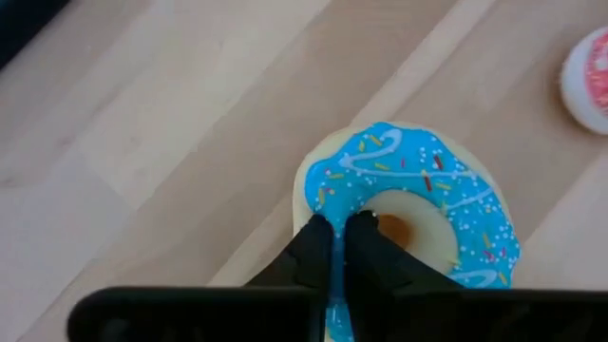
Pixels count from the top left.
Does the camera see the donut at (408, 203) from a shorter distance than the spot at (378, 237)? No.
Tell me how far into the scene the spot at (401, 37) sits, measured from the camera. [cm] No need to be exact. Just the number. 15
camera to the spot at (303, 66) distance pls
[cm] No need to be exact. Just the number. 15
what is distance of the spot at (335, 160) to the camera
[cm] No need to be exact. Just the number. 10
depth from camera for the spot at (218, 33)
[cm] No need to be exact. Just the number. 15
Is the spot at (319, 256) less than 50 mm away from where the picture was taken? No.
